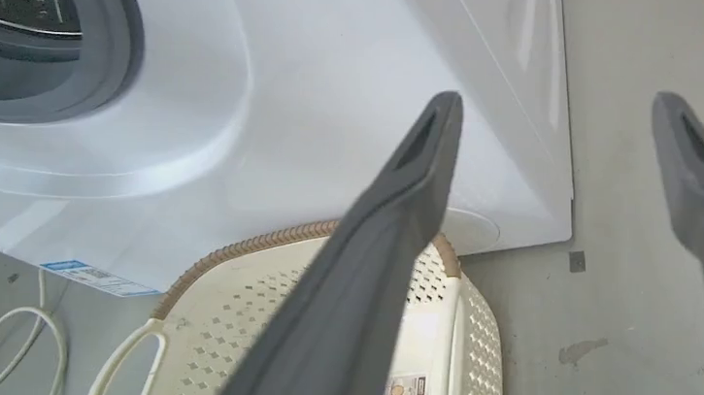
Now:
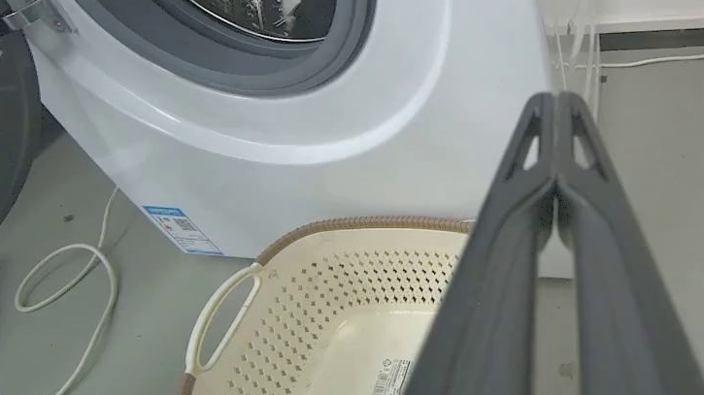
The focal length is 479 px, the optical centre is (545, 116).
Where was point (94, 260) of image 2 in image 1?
[39, 323]
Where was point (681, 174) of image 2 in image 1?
[668, 83]
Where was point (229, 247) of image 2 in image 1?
[158, 285]
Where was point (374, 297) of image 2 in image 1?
hidden
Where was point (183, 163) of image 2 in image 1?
[35, 215]
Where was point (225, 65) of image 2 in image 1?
[12, 86]
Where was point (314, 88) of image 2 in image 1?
[117, 91]
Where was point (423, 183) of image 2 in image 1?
[313, 182]
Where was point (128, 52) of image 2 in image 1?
out of view
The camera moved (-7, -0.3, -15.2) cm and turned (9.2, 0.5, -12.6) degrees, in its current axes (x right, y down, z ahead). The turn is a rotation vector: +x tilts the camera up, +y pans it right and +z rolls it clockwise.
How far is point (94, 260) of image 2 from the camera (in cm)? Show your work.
In image 1: (39, 323)
Lens distortion: too large to triangulate
Depth by eye ≈ 78.5 cm
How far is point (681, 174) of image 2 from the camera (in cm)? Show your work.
In image 1: (668, 83)
Lens distortion: small
With the camera's turn undone = (668, 83) rotated by (-9.2, -0.5, 12.6) degrees = (660, 187)
Shift in x = 660 - 681 = -21 px
Pixels from centre = 660 - 545 = 115 px
Depth = (focal length × move right - pixels from centre × move ahead) / shift = (479 × (-7) - 115 × (-15.2)) / (-21) = (-3353 - (-1748)) / (-21) = -1605 / (-21) = 76.4 cm
